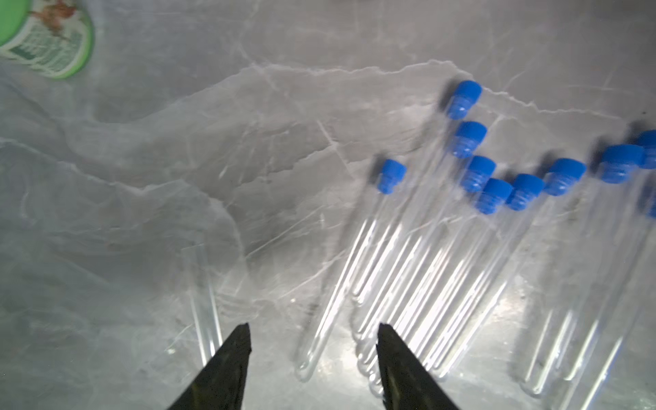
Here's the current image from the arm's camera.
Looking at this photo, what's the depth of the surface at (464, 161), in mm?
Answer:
approx. 158 mm
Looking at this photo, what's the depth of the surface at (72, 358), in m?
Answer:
approx. 0.187 m
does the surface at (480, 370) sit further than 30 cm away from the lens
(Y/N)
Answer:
N
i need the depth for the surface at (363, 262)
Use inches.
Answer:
approx. 6.5 in
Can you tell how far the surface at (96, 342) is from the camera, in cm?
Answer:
approx. 18.5 cm
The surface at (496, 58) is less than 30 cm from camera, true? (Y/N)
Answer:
Y
